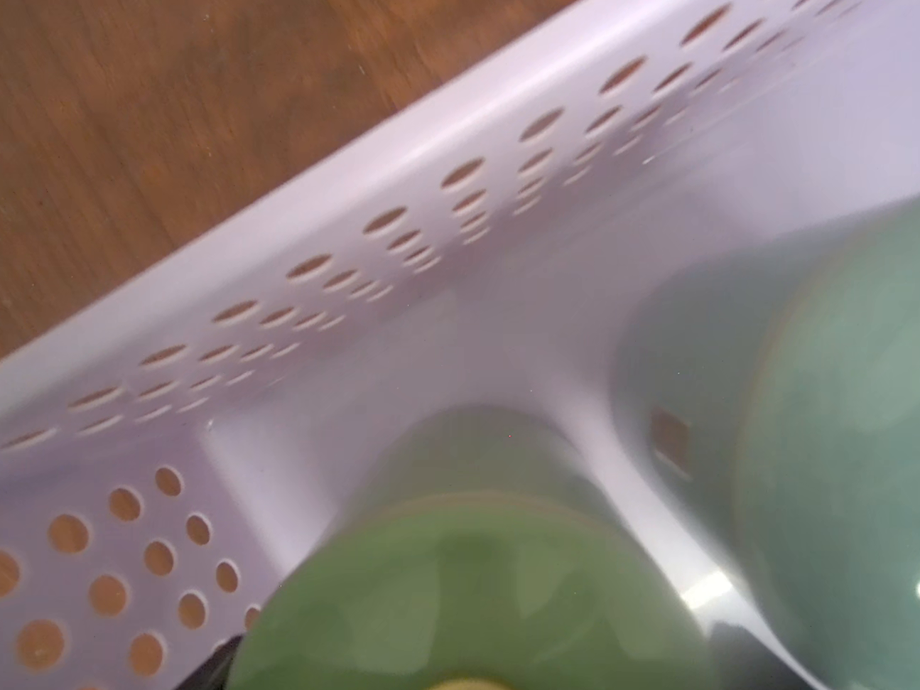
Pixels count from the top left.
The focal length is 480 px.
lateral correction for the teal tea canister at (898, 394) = right
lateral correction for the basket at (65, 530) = left
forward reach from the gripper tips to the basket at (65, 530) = 17 mm
